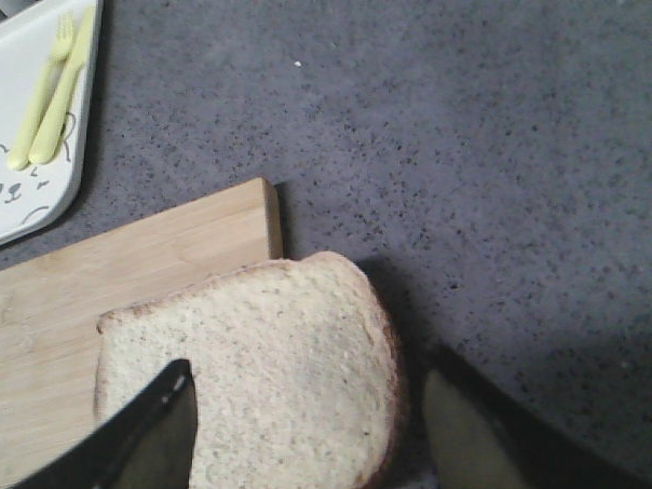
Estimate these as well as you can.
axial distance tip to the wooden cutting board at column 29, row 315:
0.176 metres
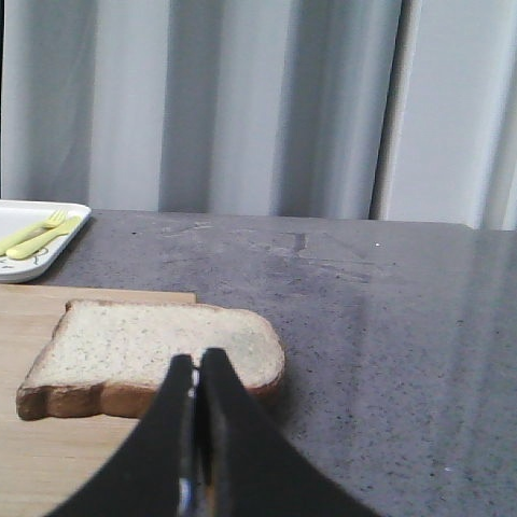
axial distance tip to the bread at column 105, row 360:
0.151 metres
